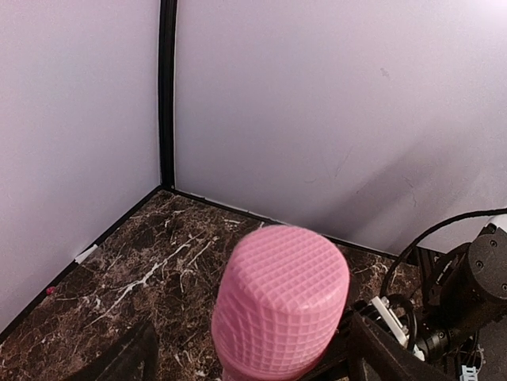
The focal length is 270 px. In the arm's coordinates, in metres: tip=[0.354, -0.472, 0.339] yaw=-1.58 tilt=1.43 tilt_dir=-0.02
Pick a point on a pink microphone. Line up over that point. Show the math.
Pink microphone: pixel (283, 286)
Going straight down, the gripper lands at: (253, 336)
Gap right in the image ≈ 0.004 m
Gap up in the image ≈ -0.006 m, ignoring height (the point only appears above the landing spot because of the viewpoint)
Image right, in the arm's axes = (cos(yaw), sin(yaw)) = (cos(-1.58), sin(-1.58)) = (-0.009, -1.000)
Image up, in the arm's axes = (-sin(yaw), cos(yaw)) = (1.000, -0.009)
Move = gap right × image right + gap up × image up = 0.004 × (-0.009, -1.000) + (-0.006) × (1.000, -0.009) = (-0.006, -0.004) m
New position = tip + move = (0.354, -0.472) + (-0.006, -0.004) = (0.348, -0.476) m
Length of the move = √((-0.006)² + (-0.004)²) = 0.007 m
Lined up before the move (within 0.02 m)? 0.007 < 0.02, so yes
